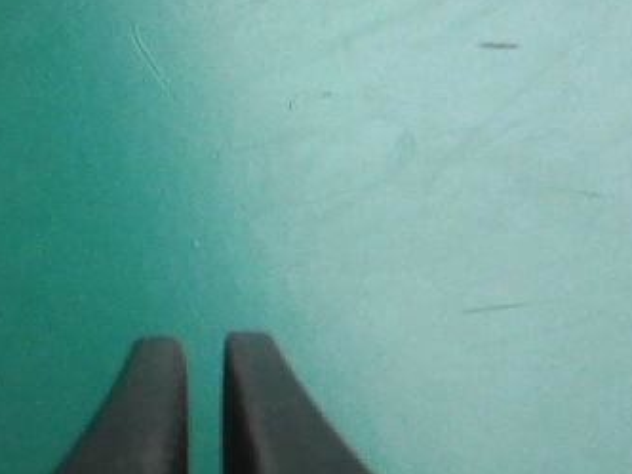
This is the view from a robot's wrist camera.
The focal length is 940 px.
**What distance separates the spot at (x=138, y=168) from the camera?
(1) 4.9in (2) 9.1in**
2

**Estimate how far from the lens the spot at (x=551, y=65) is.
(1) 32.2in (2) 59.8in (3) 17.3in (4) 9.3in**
4

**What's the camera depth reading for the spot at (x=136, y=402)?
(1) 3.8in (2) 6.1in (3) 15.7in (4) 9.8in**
1

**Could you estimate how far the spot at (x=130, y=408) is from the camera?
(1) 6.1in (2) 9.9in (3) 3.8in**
3

